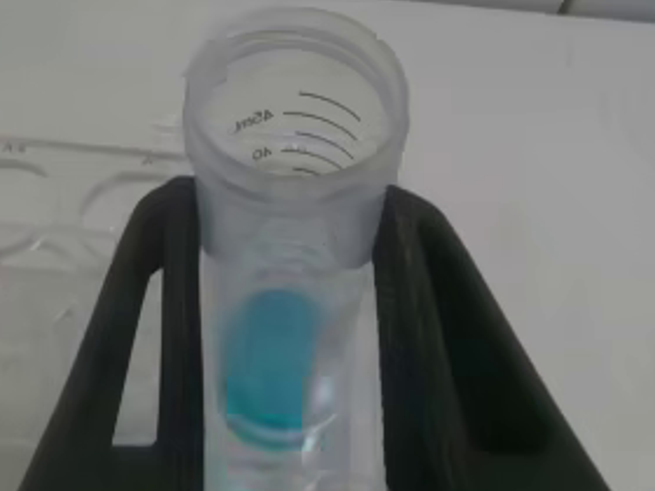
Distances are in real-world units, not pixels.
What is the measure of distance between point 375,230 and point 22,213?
18.6 cm

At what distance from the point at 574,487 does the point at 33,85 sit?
0.287 m

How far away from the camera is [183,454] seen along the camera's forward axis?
81 millimetres

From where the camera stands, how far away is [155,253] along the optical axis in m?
0.114

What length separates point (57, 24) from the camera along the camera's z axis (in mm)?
333

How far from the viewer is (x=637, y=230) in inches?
11.87

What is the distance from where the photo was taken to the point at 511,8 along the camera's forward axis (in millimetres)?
375

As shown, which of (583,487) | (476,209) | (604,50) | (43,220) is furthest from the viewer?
(604,50)

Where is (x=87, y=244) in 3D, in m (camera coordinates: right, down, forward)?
(-0.085, 0.000, 0.262)

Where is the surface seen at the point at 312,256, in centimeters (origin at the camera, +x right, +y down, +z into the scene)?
(-0.3, 0.2, 12.3)

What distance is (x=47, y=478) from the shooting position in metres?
0.075

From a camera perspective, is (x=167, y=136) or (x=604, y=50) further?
(x=604, y=50)

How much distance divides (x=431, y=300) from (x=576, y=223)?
0.689 ft

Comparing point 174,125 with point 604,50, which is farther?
point 604,50

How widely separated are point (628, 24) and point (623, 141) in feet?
0.268

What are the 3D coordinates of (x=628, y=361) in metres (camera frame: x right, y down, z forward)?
(0.097, 0.038, 0.265)

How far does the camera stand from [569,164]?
31.8 cm

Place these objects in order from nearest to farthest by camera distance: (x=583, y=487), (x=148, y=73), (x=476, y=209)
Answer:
(x=583, y=487) < (x=476, y=209) < (x=148, y=73)

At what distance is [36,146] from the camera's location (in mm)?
288

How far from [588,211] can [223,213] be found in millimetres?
219

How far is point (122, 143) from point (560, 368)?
7.05 inches

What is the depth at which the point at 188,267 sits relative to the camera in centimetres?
11.0

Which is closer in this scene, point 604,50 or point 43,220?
point 43,220
